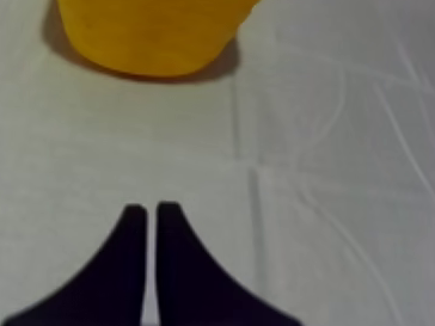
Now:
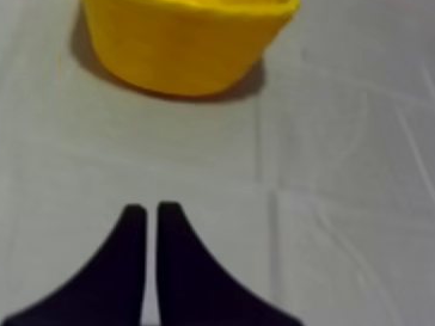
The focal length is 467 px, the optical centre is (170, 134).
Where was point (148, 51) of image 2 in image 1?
[120, 31]
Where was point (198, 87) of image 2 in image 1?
[173, 68]
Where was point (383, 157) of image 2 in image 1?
[364, 133]
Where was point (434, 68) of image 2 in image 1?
[411, 48]
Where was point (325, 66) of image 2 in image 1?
[301, 46]
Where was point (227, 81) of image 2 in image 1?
[202, 61]
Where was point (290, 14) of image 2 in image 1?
out of view
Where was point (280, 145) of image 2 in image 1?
[258, 123]
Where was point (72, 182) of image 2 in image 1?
[46, 165]
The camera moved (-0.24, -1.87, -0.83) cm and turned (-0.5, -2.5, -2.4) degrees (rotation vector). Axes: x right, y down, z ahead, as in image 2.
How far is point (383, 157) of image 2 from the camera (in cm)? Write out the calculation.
In image 1: (364, 133)
Lens distortion: too large to triangulate
Depth by eye: about 41.9 cm
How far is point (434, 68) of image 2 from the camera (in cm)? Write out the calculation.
In image 1: (411, 48)
Lens distortion: too large to triangulate
Depth by eye: about 56.0 cm
